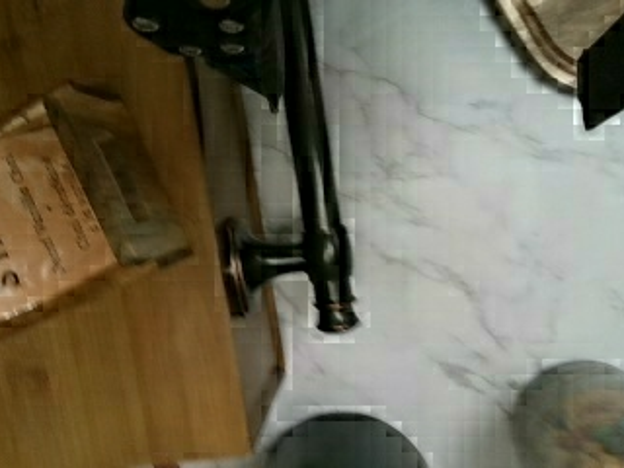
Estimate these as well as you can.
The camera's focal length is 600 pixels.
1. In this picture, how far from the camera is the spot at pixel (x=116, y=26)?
Approximately 27.3 centimeters
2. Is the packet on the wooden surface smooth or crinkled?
Crinkled.
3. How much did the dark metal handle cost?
Can't tell from the photo.
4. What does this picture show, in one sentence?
A blurry view shows a dark metal handle on a wooden drawer or similar piece holding a crinkled packet, with a pale marble-patterned surface and a few partly visible round items beside it.
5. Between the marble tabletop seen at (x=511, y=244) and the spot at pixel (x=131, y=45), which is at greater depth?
The marble tabletop seen at (x=511, y=244)
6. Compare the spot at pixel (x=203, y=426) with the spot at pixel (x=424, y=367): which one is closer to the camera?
The spot at pixel (x=203, y=426)
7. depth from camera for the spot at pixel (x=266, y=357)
Approximately 35.4 centimeters
